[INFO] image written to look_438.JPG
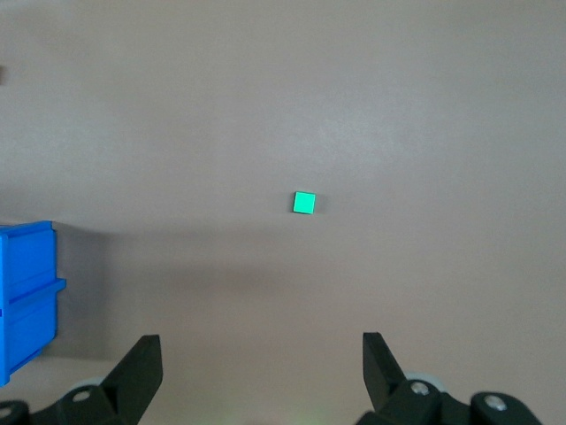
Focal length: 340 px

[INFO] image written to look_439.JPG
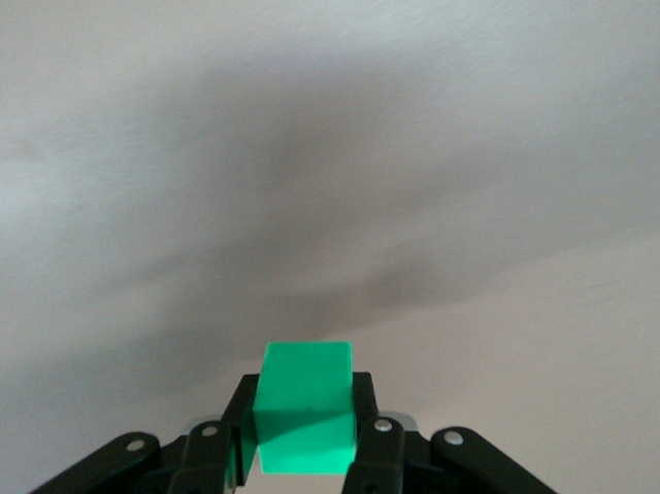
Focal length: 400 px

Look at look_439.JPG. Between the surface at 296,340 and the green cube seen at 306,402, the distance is 4 inches.
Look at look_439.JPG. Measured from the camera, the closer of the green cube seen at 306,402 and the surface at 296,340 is the green cube seen at 306,402.
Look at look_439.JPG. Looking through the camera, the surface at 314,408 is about 5 inches away.
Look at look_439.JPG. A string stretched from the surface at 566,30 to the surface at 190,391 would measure 11 inches.
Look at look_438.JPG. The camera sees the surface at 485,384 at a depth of 27 inches.
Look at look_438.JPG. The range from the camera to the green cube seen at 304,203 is 24 inches.
